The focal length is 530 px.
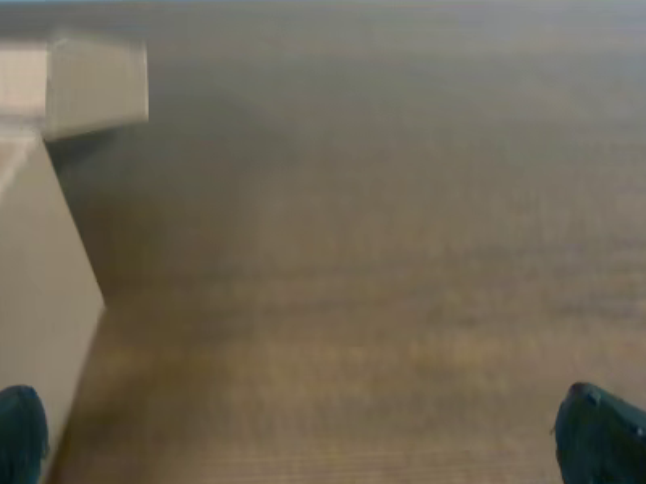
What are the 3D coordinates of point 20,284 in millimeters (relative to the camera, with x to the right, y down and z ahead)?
(-102, 14, 173)

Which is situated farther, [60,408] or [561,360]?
[561,360]

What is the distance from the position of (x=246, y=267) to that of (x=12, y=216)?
128mm

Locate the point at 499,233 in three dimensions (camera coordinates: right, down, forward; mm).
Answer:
(100, -5, 300)

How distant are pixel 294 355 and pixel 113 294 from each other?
9.8 cm

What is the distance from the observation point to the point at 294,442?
8.38 inches

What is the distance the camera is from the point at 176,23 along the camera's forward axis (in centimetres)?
48.1

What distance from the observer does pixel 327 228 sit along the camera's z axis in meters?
0.298

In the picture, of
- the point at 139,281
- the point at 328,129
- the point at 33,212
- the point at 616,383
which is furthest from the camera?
the point at 328,129

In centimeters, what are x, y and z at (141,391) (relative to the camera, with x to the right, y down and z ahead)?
(-7.9, 6.4, 22.6)

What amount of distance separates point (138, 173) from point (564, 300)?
0.256m

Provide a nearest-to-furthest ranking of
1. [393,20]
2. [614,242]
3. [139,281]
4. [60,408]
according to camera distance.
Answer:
[60,408]
[139,281]
[614,242]
[393,20]

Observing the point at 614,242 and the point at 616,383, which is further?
the point at 614,242

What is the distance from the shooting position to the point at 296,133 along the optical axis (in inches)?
14.25

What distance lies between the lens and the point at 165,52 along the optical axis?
442 millimetres

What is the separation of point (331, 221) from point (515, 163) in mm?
135

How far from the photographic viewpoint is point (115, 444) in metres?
0.209

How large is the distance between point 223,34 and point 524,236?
0.322 metres

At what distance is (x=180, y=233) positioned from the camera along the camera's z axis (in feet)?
0.958

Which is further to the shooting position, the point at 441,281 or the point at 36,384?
the point at 441,281

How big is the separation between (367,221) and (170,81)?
213mm

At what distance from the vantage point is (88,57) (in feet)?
0.755

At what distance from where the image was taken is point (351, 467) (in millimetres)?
207
